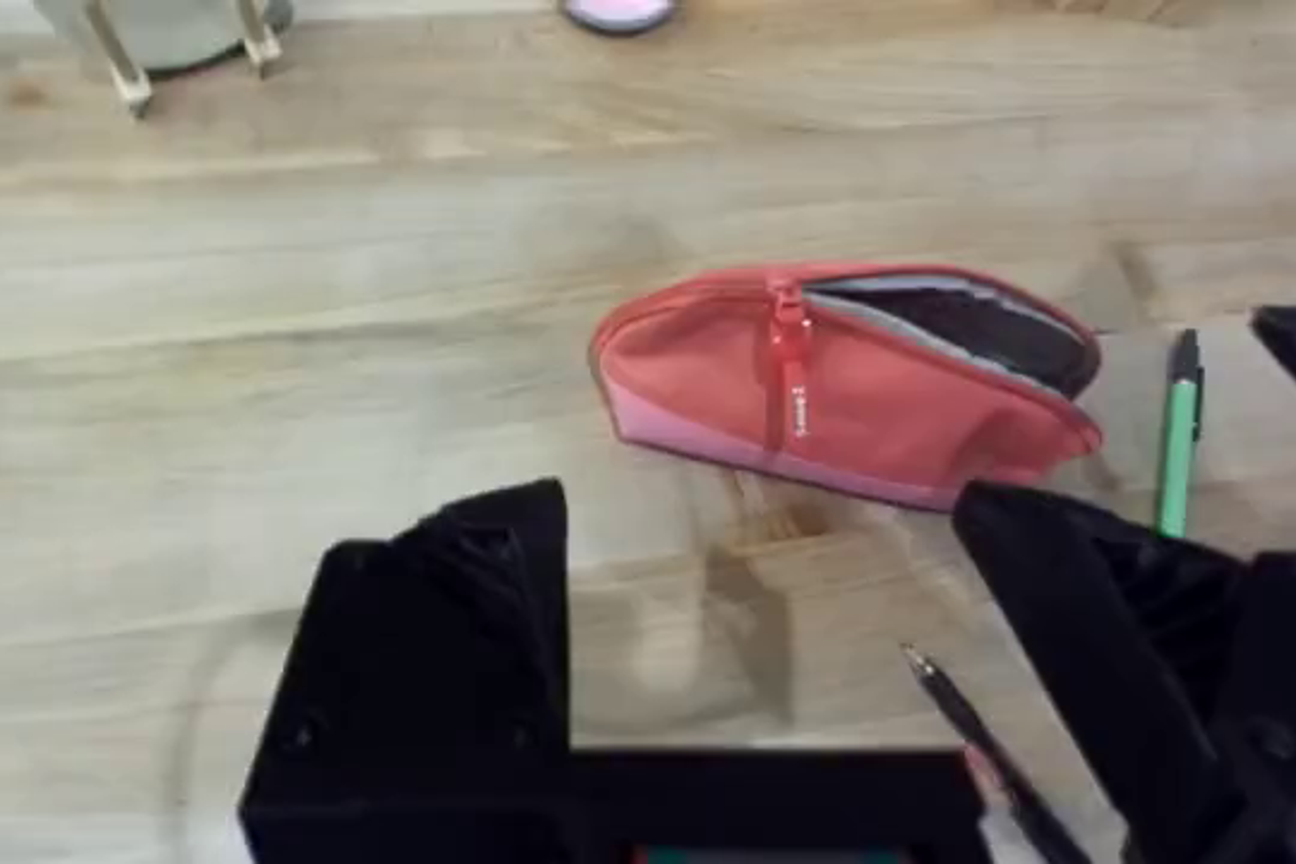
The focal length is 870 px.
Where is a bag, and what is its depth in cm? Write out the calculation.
Location: (877, 382)
Edges: (597, 377), (1077, 391)
Apparent size = sqrt((1077 - 597)^2 + (391 - 377)^2) = 480 px
Physical size: about 22.4 cm
Depth = focal length * physical size / apparent size = 870 * 22.4 / 480 = 40.6 cm
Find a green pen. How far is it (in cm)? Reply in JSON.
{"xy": [1186, 375], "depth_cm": 48.0}
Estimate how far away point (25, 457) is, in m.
0.41
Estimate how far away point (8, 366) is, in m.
0.42
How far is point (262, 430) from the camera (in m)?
0.42
